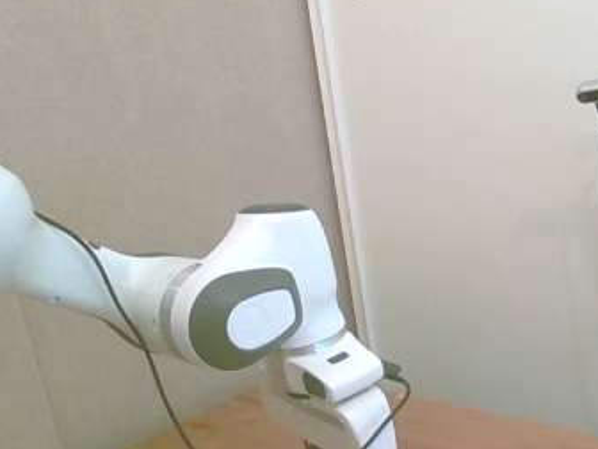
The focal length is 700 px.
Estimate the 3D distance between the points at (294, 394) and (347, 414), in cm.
8.2
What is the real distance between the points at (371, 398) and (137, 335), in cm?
22.4
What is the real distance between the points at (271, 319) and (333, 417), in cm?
13.3
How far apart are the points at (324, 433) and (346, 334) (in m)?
0.10
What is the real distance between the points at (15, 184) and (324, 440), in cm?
37.4
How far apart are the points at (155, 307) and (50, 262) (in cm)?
9.1
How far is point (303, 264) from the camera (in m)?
0.64
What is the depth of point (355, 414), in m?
0.64
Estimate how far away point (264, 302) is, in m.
0.60
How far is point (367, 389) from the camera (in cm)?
66.2
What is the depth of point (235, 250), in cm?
61.1
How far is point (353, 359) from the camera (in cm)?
66.5
